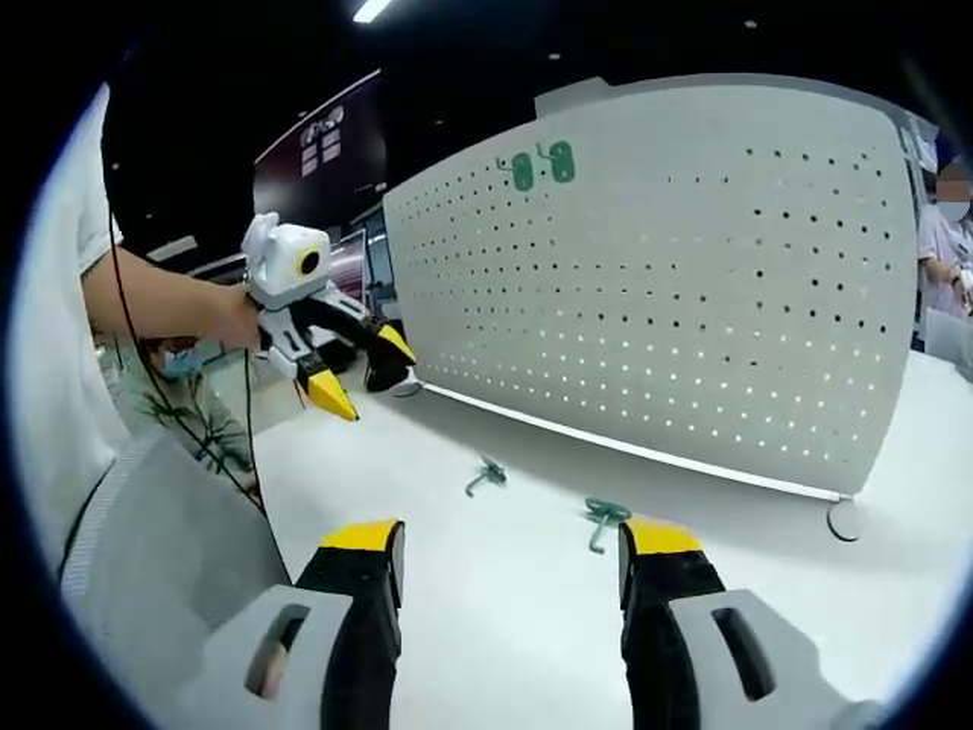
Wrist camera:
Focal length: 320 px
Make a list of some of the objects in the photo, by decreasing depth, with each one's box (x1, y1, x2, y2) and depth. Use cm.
green metal hook: [465, 456, 506, 497]; 34.4 cm
green metal hook: [585, 497, 631, 555]; 25.6 cm

